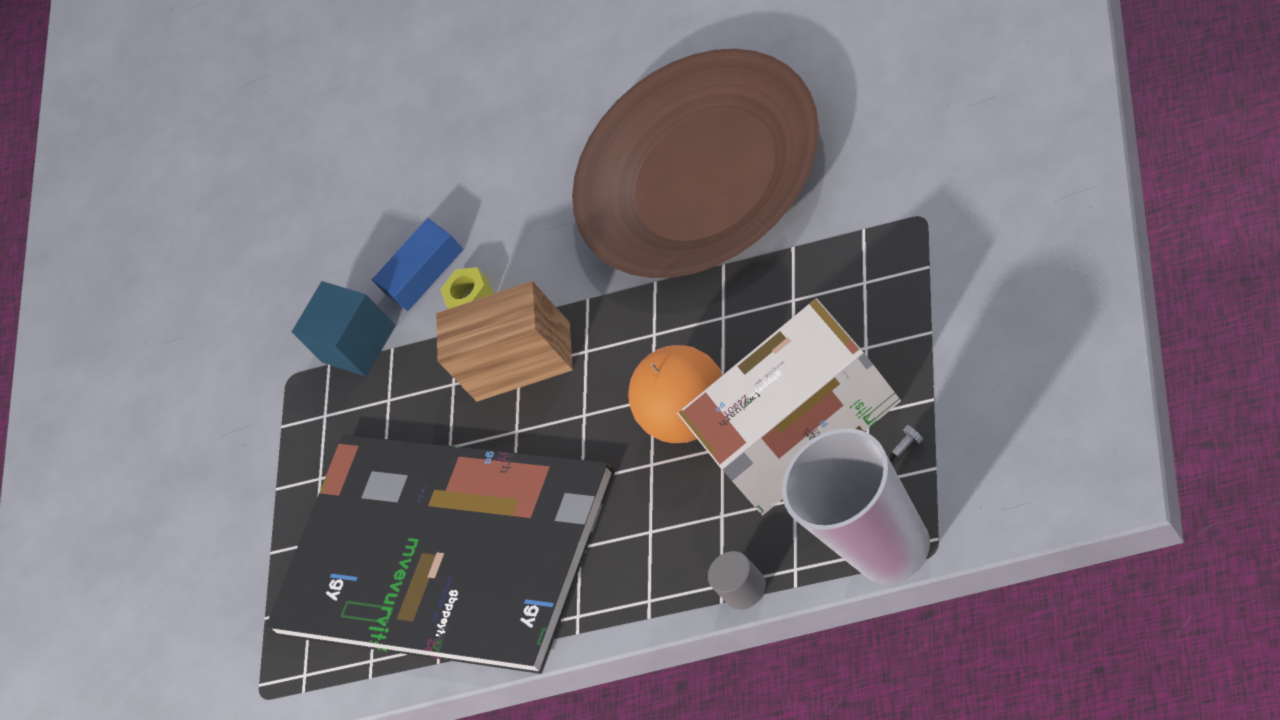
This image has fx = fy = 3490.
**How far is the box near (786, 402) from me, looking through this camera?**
The camera is 2.28 metres from the box near (786, 402).

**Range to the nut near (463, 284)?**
Somewhere near 2.55 metres.

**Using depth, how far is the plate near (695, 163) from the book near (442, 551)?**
The distance is about 0.34 metres.

